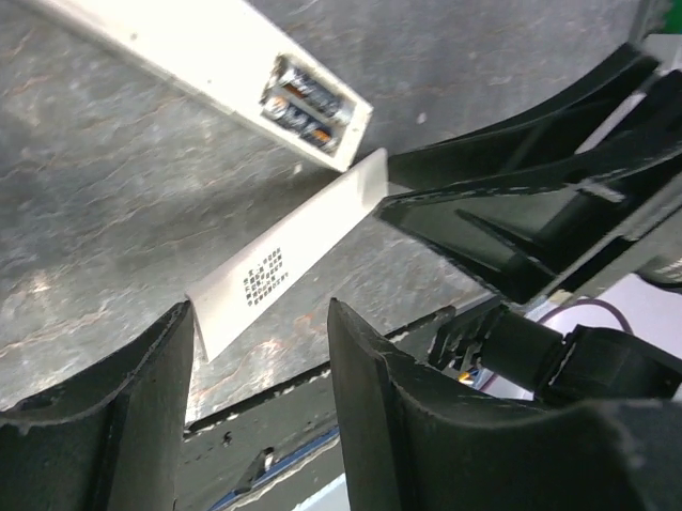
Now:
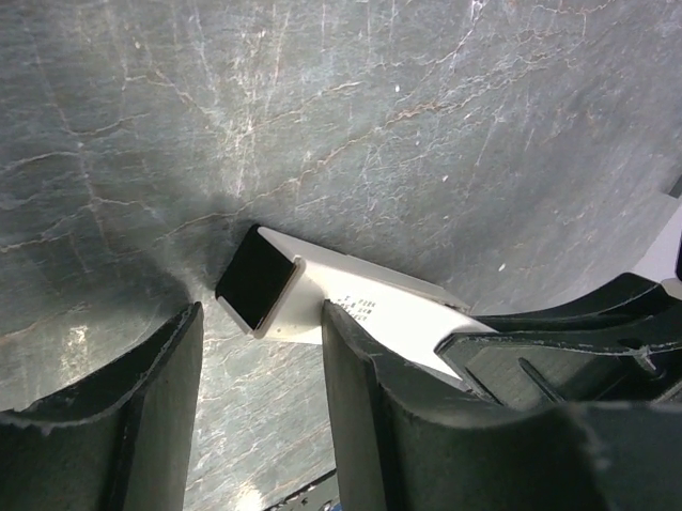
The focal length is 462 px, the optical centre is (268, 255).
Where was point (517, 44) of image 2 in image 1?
out of view
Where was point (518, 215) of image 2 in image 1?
[422, 36]
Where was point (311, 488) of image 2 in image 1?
[233, 417]
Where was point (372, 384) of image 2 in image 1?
on the gripper
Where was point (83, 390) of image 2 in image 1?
on the gripper
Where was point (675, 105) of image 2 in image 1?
out of view
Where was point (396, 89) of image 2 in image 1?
out of view
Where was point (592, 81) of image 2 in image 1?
out of view
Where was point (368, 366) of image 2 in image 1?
on the gripper
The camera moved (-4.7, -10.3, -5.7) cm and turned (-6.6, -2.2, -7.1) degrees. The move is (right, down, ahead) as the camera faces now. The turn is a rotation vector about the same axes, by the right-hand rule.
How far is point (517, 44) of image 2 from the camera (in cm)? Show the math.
Match in image 1: out of view, so can't triangulate
Depth by eye ~ 18.0 cm
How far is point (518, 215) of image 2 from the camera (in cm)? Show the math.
Match in image 1: (422, 36)
Lens distortion: small
Corrected for the turn = (422, 36) rotated by (6.6, 2.2, 7.1) degrees = (484, -13)
Parallax in y = -13 - 215 = -228 px
Pixels from centre = -13 - 255 = -268 px
Depth = (focal length * move down - pixels from centre * move ahead) / parallax = (462 * (-10.3) - (-268) * (-5.7)) / (-228) = (-4758.6 - 1527.6) / (-228) = -6286.2 / (-228) = 27.6 cm
